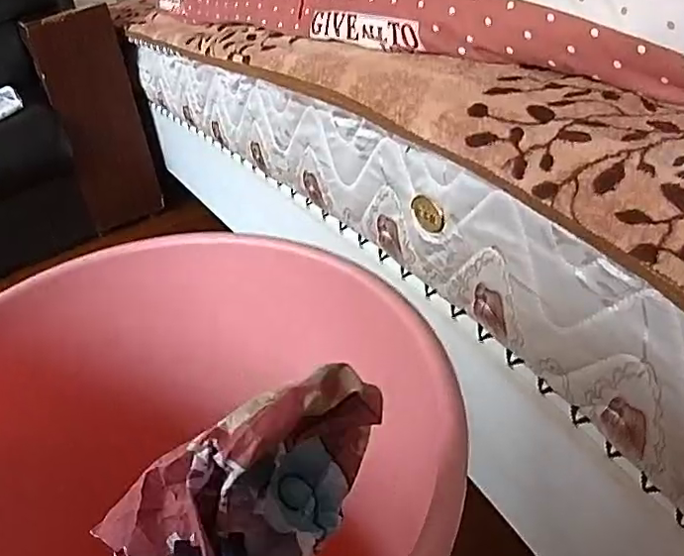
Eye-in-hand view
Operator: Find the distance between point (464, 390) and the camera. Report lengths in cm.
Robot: around 59.9 centimeters
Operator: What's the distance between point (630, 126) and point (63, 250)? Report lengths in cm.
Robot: around 127.0 centimeters
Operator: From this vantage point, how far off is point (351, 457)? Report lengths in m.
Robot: around 0.125 meters
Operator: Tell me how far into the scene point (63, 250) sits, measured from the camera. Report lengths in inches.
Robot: around 52.5 inches
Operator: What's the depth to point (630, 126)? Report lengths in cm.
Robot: around 39.4 centimeters
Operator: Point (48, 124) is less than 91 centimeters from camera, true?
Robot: no
